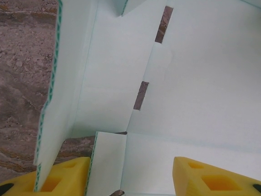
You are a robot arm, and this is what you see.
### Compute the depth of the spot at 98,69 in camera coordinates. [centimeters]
11.1 cm.

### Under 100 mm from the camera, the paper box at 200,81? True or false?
False.

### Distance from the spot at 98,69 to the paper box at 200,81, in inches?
2.8 in.

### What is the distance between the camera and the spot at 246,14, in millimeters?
112 mm.

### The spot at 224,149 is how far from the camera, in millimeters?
144 mm.

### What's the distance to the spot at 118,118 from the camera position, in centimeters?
12.3 cm.

